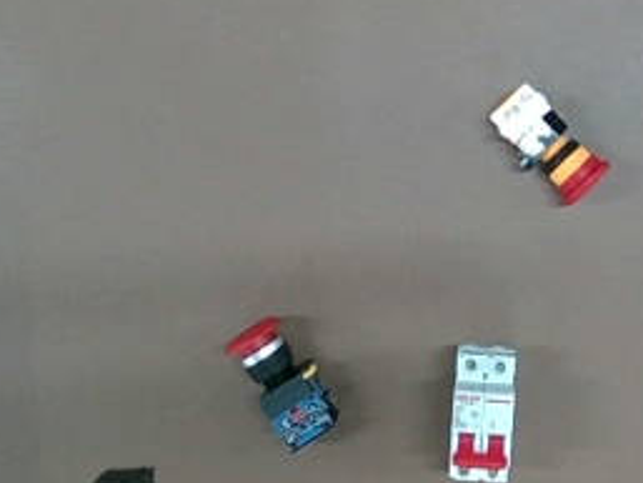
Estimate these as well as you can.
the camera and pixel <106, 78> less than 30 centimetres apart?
no

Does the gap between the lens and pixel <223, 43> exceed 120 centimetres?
no

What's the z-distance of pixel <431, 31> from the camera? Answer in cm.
around 61.4 centimetres

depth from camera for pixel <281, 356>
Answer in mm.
around 625 millimetres

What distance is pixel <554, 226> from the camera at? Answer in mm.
around 613 millimetres

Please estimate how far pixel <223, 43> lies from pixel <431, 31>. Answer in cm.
around 13.4 centimetres

